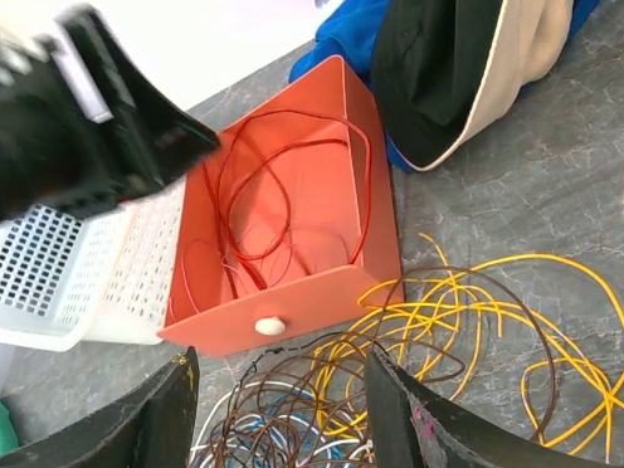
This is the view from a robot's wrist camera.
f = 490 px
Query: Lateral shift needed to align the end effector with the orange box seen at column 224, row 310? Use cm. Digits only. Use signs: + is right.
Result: -4.1
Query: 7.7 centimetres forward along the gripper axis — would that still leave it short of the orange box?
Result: Yep
